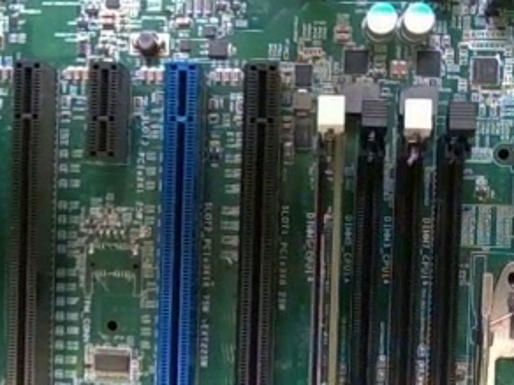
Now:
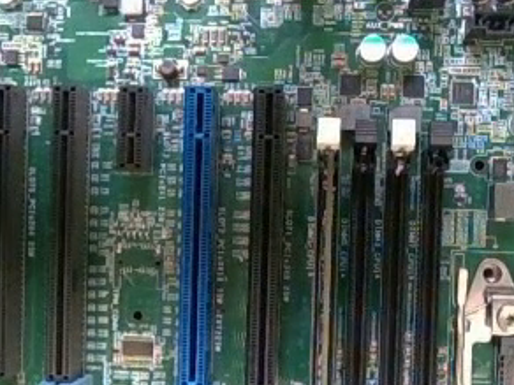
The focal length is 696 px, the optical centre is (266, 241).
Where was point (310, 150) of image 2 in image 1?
[309, 136]
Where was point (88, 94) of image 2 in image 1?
[56, 72]
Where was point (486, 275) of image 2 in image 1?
[511, 280]
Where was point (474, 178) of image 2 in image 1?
[498, 169]
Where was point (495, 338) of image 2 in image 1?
out of view
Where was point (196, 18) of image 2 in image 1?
out of view
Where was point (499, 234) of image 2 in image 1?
out of view
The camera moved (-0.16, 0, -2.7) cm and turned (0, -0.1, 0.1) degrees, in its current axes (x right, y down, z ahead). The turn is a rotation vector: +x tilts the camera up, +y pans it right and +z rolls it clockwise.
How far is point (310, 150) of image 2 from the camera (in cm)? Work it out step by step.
Match in image 1: (309, 136)
Lens distortion: small
With the camera's turn undone = (309, 136) rotated by (0, 0.1, -0.1) degrees = (310, 136)
Parallax in y = 136 - 150 = -14 px
Pixels from centre = 136 - 241 = -105 px
Depth = (focal length * move down - pixels from centre * move ahead) / parallax = (696 * 0 - (-105) * (-2.7)) / (-14) = (0 - 283.5) / (-14) = -283.5 / (-14) = 20.2 cm
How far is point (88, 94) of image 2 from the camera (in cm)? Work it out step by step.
Match in image 1: (56, 72)
Lens distortion: small
With the camera's turn undone = (56, 72) rotated by (0, 0.1, -0.1) degrees = (57, 72)
Parallax in x = 57 - 88 = -31 px
Pixels from centre = 57 - 266 = -209 px
Depth = (focal length * move right - pixels from centre * move ahead) / parallax = (696 * (-0.16) - (-209) * (-2.7)) / (-31) = (-111.36 - 564.3) / (-31) = -675.66 / (-31) = 21.8 cm
